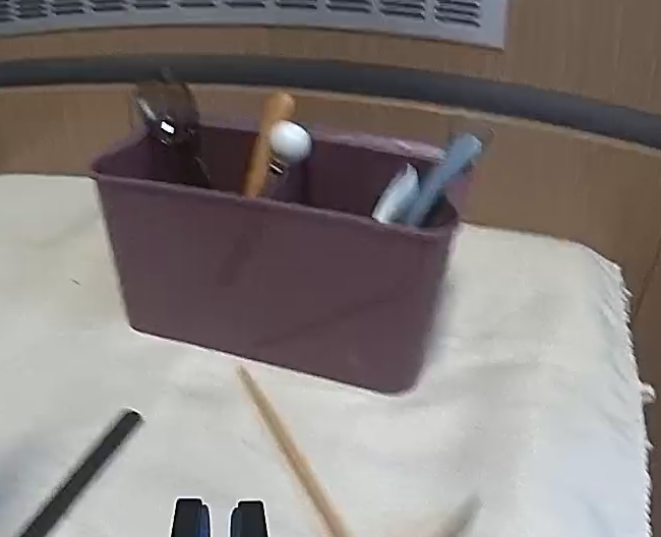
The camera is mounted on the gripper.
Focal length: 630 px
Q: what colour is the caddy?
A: Dull purple or maroon
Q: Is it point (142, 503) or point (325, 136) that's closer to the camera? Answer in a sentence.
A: Point (142, 503) is closer.
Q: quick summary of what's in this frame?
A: A divided caddy holding several utensil-like items, with a few stick-like objects lying in front of it and two dark gripper tips at the bottom edge.
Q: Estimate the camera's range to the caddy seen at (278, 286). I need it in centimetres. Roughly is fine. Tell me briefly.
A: 31 centimetres or so.
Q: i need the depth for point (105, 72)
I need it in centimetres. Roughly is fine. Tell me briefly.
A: Estimated at 49 centimetres.
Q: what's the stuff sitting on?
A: It's sitting on a cream-coloured cloth with a frayed edge.
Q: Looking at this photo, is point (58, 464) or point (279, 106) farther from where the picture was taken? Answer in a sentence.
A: It would be point (279, 106).
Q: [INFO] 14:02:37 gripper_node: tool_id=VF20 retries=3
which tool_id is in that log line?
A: The tool_id is VF20.
